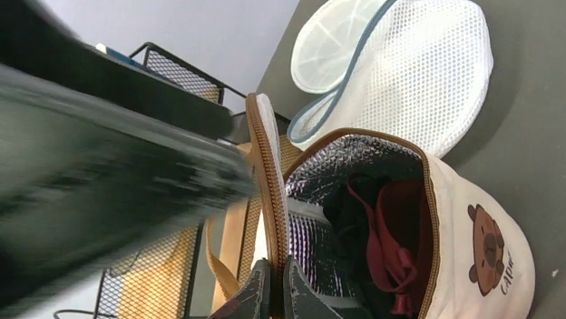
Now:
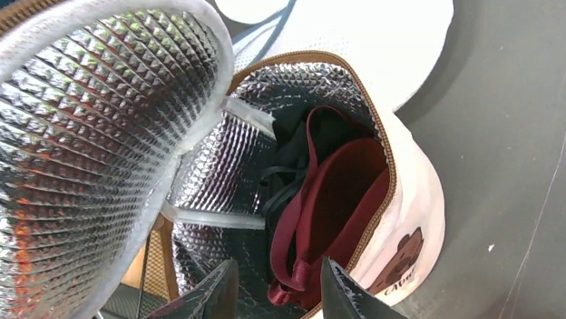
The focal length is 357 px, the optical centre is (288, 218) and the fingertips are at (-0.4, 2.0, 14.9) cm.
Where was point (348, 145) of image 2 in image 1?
[385, 186]
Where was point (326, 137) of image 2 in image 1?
[367, 190]
